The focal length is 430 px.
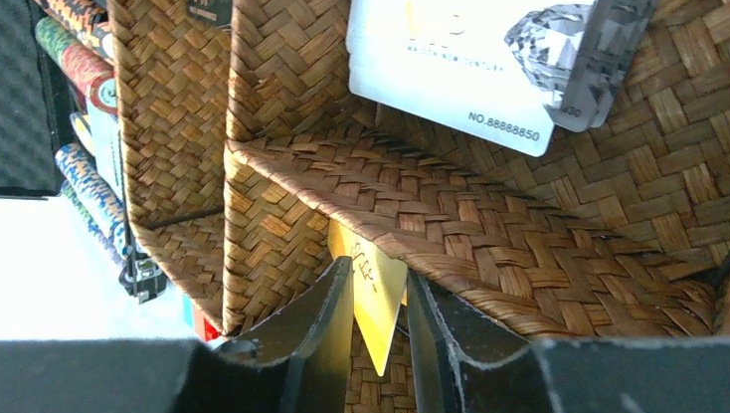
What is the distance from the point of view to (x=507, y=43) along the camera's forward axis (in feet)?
0.420

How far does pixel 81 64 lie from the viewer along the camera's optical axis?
1.242 feet

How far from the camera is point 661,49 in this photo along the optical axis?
0.125 metres

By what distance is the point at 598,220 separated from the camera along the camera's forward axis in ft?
0.489

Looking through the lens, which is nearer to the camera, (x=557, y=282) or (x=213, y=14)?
(x=557, y=282)

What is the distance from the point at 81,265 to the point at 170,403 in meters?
0.929

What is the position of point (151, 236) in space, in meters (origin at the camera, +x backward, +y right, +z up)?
(-0.259, -0.126, -0.018)

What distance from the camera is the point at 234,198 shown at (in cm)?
16.9

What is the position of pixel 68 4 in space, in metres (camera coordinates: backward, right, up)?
(-0.372, -0.248, 0.169)

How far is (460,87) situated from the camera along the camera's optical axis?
0.141 m

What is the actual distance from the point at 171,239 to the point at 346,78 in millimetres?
150

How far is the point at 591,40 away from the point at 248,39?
107 mm

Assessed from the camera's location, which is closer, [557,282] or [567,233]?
[557,282]

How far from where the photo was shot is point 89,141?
476 millimetres

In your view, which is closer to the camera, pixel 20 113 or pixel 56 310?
pixel 20 113

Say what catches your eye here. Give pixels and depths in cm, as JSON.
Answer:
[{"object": "white card", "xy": [442, 54], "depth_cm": 14.4}, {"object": "yellow card", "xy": [374, 322], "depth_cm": 15.6}]

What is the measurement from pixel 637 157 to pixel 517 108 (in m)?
0.045

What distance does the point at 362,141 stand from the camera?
0.192 m
